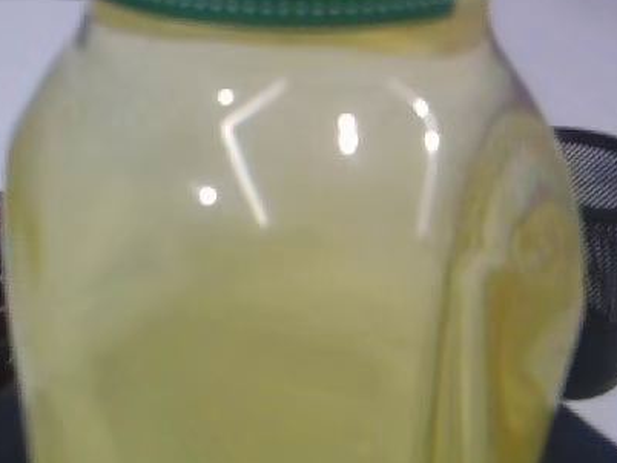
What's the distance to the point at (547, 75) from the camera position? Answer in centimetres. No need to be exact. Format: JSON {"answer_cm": 68}
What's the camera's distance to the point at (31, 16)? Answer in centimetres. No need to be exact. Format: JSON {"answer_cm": 79}
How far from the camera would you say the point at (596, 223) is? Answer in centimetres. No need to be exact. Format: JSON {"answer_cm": 32}
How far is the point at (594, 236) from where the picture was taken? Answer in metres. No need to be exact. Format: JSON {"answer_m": 0.32}
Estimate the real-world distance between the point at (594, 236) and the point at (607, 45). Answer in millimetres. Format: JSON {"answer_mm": 506}
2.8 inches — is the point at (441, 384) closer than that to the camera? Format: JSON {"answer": false}
